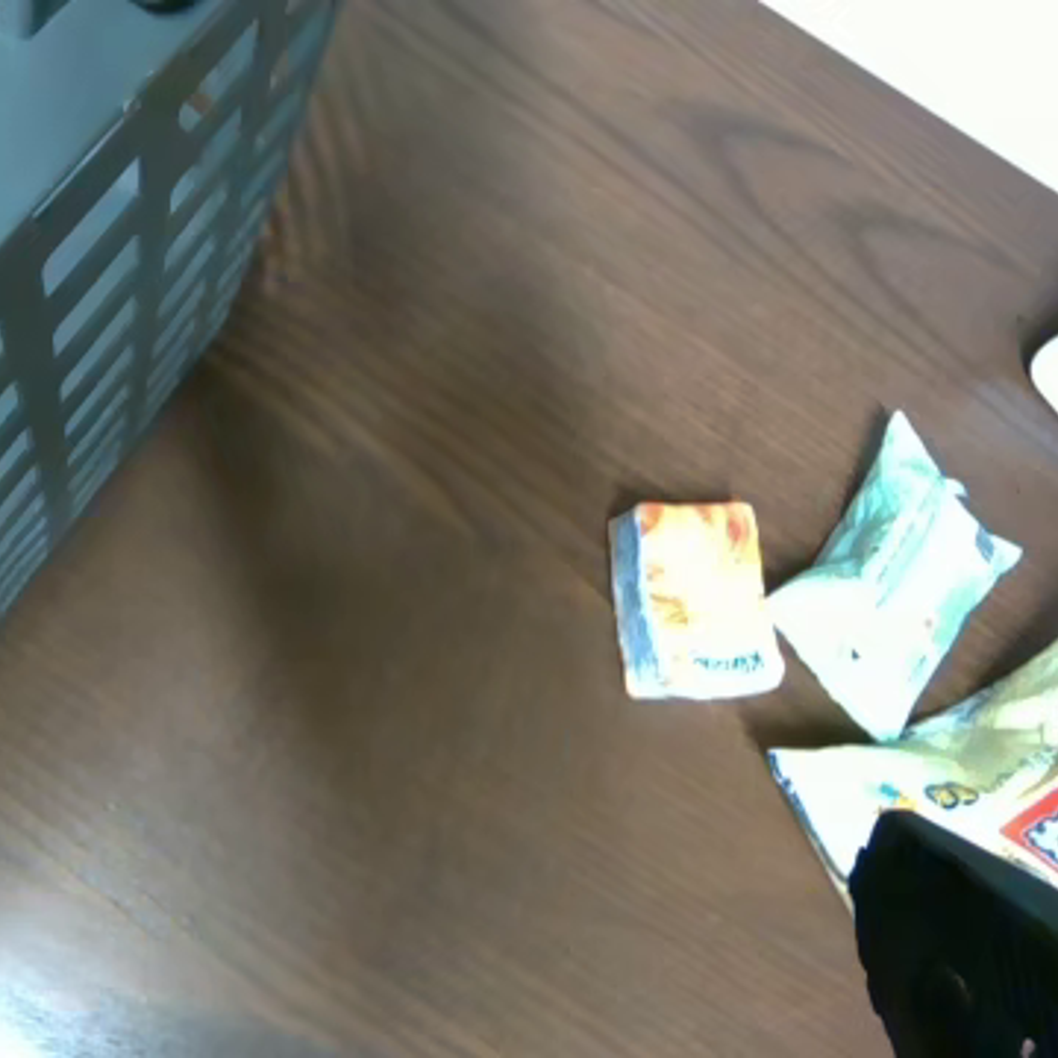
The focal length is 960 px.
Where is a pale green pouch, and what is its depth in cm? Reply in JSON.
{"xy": [874, 606], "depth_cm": 37.2}
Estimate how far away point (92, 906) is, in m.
0.31
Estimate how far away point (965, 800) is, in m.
0.35
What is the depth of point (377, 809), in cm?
34.3
